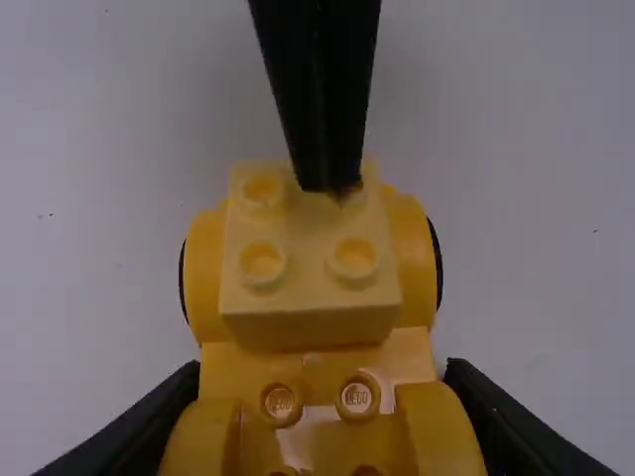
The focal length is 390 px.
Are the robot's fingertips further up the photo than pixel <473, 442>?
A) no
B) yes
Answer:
B
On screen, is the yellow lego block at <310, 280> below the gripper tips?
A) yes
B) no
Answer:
B
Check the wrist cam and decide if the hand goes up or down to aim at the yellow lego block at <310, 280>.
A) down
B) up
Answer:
B
